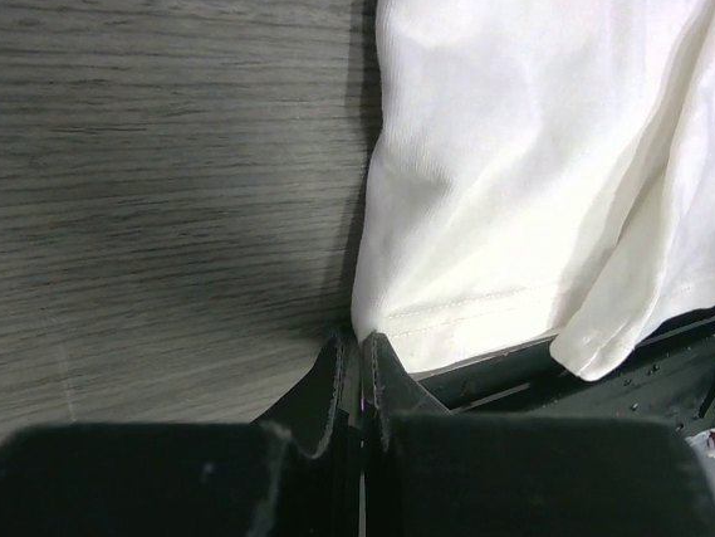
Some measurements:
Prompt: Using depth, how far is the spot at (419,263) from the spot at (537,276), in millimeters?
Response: About 60 mm

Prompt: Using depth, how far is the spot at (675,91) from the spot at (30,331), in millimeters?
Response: About 214 mm

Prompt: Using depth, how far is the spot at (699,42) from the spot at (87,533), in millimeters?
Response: About 218 mm

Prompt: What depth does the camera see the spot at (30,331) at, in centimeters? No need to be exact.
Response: About 11 cm

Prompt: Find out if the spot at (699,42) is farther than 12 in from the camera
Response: No

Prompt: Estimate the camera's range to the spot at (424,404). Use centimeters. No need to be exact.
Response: About 9 cm

